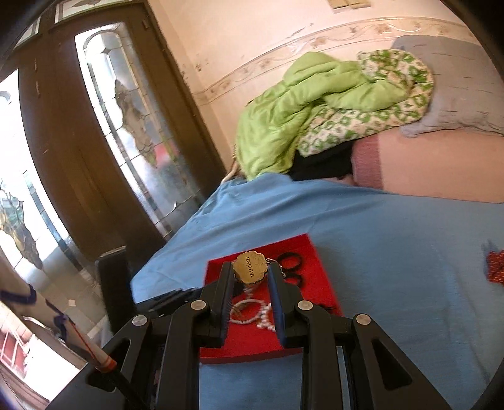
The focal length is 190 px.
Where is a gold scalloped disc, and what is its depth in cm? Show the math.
Pixel: (252, 273)
Opposite edges: (243, 252), (258, 282)
Size in the image = √((258 - 243)² + (282 - 252)²) = 34 px
True size ≈ 2.3 cm
Distance = focal length · true size / size in the image = 190 · 2.3 / 34 = 12.9 cm
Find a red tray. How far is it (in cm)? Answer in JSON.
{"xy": [312, 252], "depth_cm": 38.2}
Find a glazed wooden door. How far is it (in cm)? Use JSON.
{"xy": [94, 142], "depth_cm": 66.5}
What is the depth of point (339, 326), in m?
0.067
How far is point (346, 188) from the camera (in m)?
0.523
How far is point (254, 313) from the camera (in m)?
0.318
